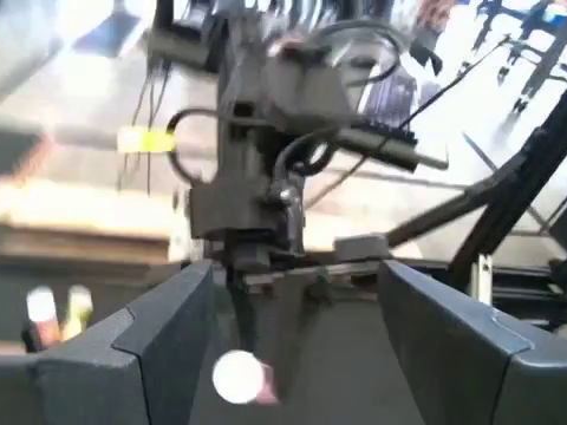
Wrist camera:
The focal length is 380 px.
Tell me how far into the scene the spot at pixel <425, 256> sits, measured from the camera. [millimeters]
681mm

The spot at pixel <425, 256> to the spot at pixel <31, 98>, how far? [millimeters]
2753mm

How far do you reckon the spot at pixel <108, 404> is from the spot at pixel <58, 67>? [millimeters]
3519mm

If you stretched a string from the spot at pixel <473, 242> straight to the spot at pixel <228, 197>, how long would it be? [millimeters]
422mm

What is the depth value of the spot at pixel <58, 67>? [millimeters]
2878mm

Can you tell how far the spot at pixel <473, 242> is from the camera? [millimeters]
556mm

Please tell me the depth of the spot at pixel <31, 98> as seen from the camera. [millimeters]
2446mm

